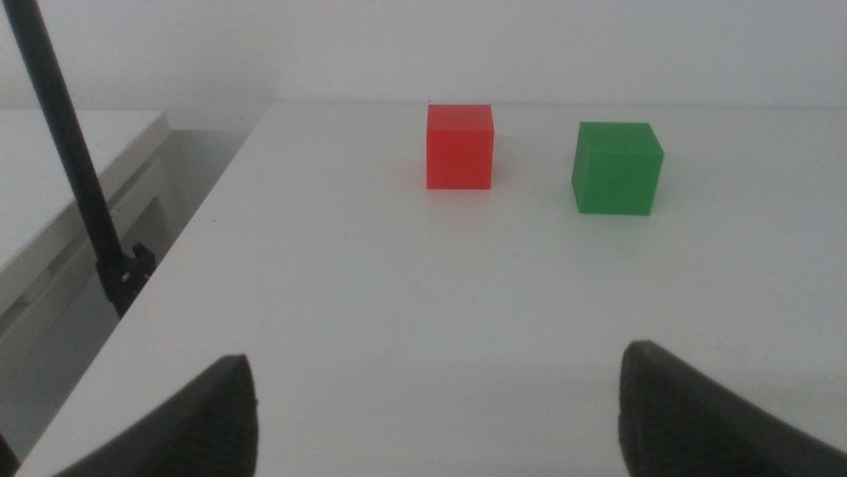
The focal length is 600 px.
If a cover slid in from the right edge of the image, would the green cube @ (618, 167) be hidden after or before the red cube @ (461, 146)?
Before
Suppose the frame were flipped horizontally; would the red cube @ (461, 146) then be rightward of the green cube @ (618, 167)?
Yes
